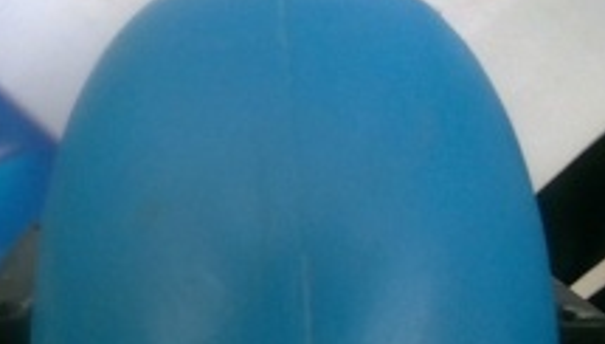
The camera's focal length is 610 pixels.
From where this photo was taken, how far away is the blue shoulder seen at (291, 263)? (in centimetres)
6.5 cm
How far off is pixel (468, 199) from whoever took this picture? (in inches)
2.9 in
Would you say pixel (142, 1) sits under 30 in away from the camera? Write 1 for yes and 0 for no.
1
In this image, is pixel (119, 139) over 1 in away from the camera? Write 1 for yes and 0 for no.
1
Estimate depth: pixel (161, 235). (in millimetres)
65 mm
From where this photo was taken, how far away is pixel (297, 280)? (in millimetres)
64 mm
